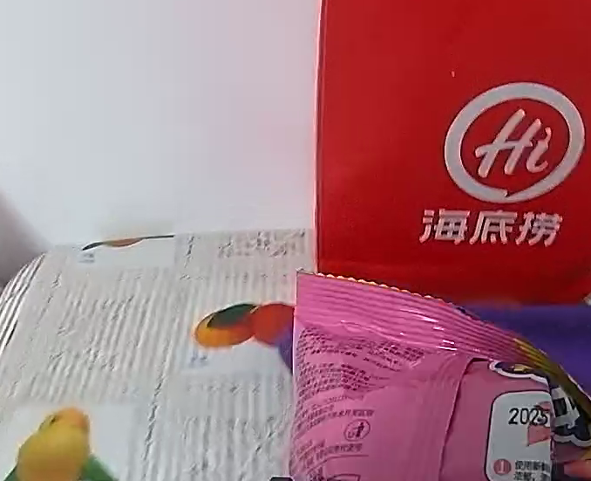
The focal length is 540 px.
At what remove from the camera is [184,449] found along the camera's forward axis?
30.3 cm

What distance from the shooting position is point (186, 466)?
0.960 feet

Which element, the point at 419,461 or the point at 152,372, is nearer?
the point at 419,461

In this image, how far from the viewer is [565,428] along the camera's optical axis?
9.9 cm

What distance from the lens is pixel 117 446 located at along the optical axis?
306 mm

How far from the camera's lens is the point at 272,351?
1.199ft

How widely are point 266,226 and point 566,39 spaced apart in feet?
0.997

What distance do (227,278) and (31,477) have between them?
21.6 centimetres

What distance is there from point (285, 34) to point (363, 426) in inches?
13.48

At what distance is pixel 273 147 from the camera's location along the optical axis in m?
0.438

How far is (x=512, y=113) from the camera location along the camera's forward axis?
27.4cm

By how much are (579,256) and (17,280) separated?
18.49 inches

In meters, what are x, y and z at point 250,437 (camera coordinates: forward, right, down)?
(0.308, -0.030, 0.117)

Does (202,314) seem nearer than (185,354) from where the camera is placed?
No

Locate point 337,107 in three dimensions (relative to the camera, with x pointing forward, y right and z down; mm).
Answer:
(283, 20, -72)

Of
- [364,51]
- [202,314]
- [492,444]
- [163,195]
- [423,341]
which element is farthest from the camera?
[163,195]

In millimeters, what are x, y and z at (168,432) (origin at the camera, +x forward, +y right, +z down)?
(313, -83, 114)

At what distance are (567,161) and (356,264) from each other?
0.507ft

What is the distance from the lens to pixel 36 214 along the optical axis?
0.469m

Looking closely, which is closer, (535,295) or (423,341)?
(423,341)

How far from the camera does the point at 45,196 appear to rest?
1.502 feet

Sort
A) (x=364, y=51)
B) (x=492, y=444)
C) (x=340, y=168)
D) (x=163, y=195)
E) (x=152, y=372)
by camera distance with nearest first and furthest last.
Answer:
(x=492, y=444) → (x=364, y=51) → (x=340, y=168) → (x=152, y=372) → (x=163, y=195)
